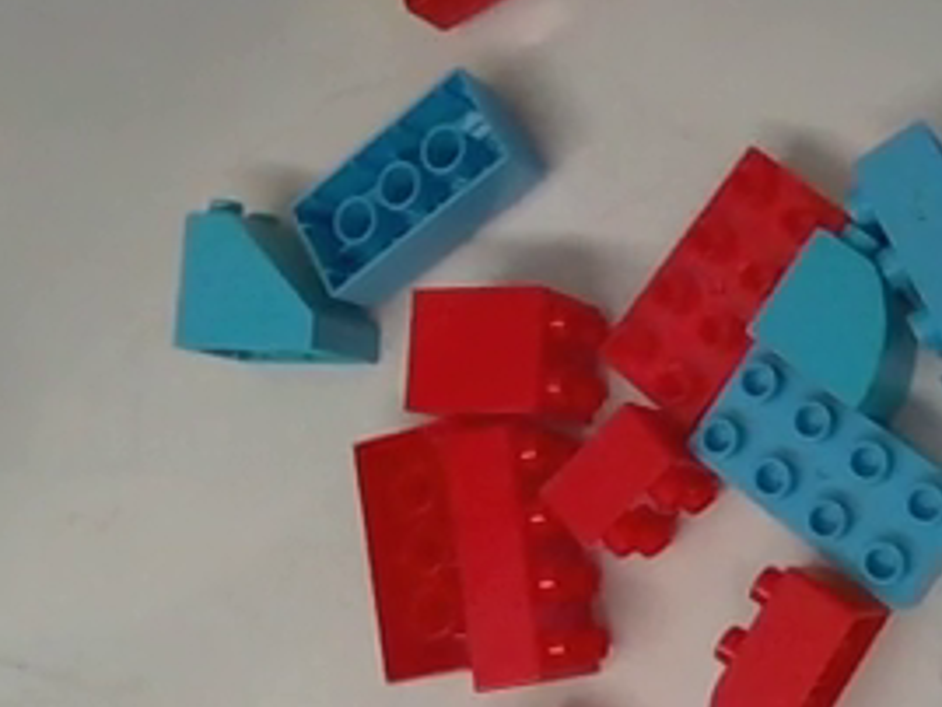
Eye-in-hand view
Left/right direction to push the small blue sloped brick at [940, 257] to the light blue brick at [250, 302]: left.
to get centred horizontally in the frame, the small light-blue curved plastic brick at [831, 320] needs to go left.
